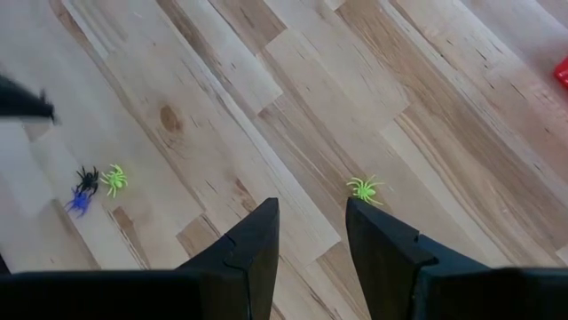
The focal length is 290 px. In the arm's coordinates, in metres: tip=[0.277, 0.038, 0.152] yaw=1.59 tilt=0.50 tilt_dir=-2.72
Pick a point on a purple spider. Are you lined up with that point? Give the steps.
Purple spider: at (80, 204)
Where the gripper would land: (336, 197)
Error right in the image ≈ -0.275 m
Error up in the image ≈ -0.010 m
Image right, in the arm's axes = (cos(yaw), sin(yaw)) = (cos(1.59), sin(1.59)) = (-0.019, 1.000)
Image up, in the arm's axes = (-sin(yaw), cos(yaw)) = (-1.000, -0.019)
Move = error right × image right + error up × image up = -0.275 × (-0.019, 1.000) + (-0.010) × (-1.000, -0.019) = (0.015, -0.275) m
Target = tip + move = (0.277, 0.038) + (0.015, -0.275) = (0.292, -0.237) m
Length of the move = √(0.015² + (-0.275)²) = 0.275 m
Lined up (within 0.02 m)? 0.275 ≥ 0.02, so no
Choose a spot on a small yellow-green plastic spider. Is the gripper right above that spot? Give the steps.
Small yellow-green plastic spider: at (115, 177)
Where the gripper would land: (336, 197)
Error right in the image ≈ -0.232 m
Error up in the image ≈ 0.018 m
Image right, in the arm's axes = (cos(yaw), sin(yaw)) = (cos(1.59), sin(1.59)) = (-0.019, 1.000)
Image up, in the arm's axes = (-sin(yaw), cos(yaw)) = (-1.000, -0.019)
Move = error right × image right + error up × image up = -0.232 × (-0.019, 1.000) + 0.018 × (-1.000, -0.019) = (-0.014, -0.232) m
Target = tip + move = (0.277, 0.038) + (-0.014, -0.232) = (0.263, -0.194) m
Length of the move = √((-0.014)² + (-0.232)²) = 0.232 m
Lined up (within 0.02 m)? 0.232 ≥ 0.02, so no
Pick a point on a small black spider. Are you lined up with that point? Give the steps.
Small black spider: at (90, 178)
Where the gripper would land: (336, 197)
Error right in the image ≈ -0.264 m
Error up in the image ≈ 0.018 m
Image right, in the arm's axes = (cos(yaw), sin(yaw)) = (cos(1.59), sin(1.59)) = (-0.019, 1.000)
Image up, in the arm's axes = (-sin(yaw), cos(yaw)) = (-1.000, -0.019)
Move = error right × image right + error up × image up = -0.264 × (-0.019, 1.000) + 0.018 × (-1.000, -0.019) = (-0.013, -0.264) m
Target = tip + move = (0.277, 0.038) + (-0.013, -0.264) = (0.264, -0.226) m
Length of the move = √((-0.013)² + (-0.264)²) = 0.264 m
Lined up (within 0.02 m)? 0.264 ≥ 0.02, so no
